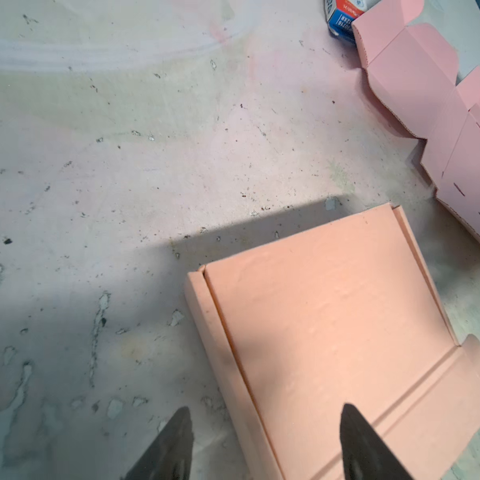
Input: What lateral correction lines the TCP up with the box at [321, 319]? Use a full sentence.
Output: The side offset from the fingertips to the box at [321, 319] works out to 1.2 in to the right.
